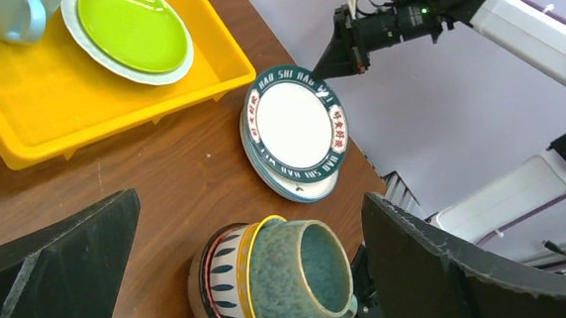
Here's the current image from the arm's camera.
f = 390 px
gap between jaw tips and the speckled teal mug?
about 21.4 cm

